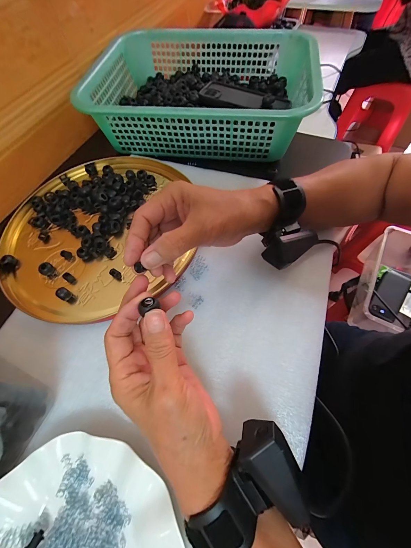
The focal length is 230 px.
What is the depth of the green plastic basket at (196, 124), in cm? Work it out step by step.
Edge pixels: (70, 92), (322, 95)
Real span ≈ 46.3 cm
Apparent span = √((322 − 70)² + (95 − 92)²) = 252 px
Depth = focal length × real span / apparent span = 230 × 46.3 / 252 = 42.3 cm
